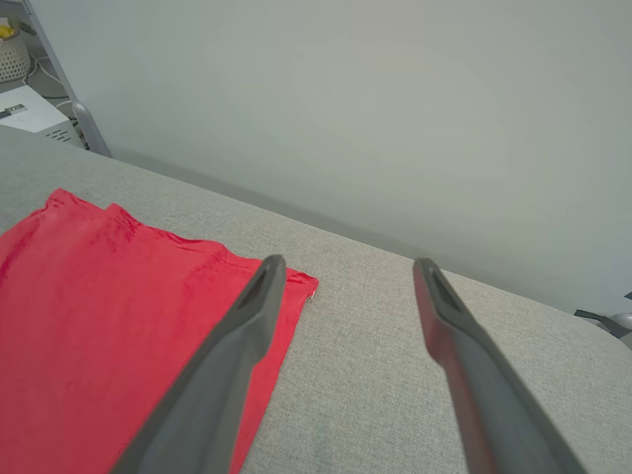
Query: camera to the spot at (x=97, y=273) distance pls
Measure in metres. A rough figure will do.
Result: Approximately 0.32 metres.
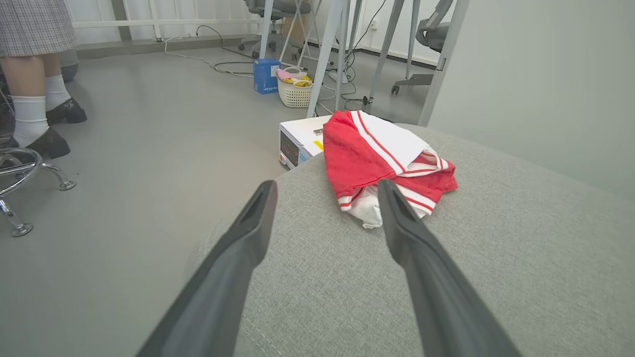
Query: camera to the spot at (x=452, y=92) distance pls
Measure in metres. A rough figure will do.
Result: Approximately 0.69 metres.
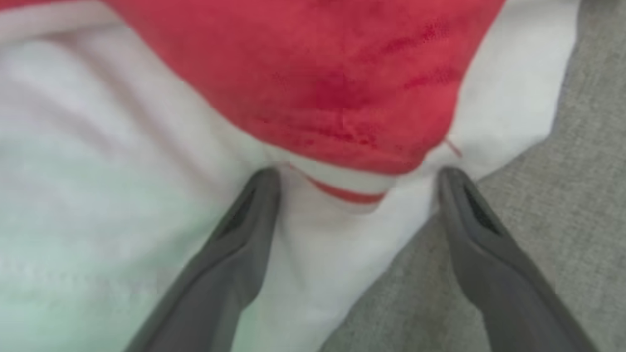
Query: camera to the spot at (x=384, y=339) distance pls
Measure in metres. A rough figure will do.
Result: Approximately 0.10 metres.
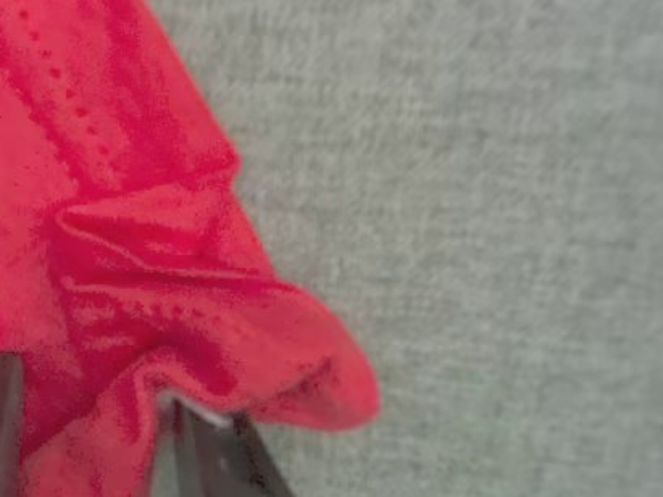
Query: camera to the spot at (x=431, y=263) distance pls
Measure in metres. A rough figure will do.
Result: Approximately 0.11 metres.
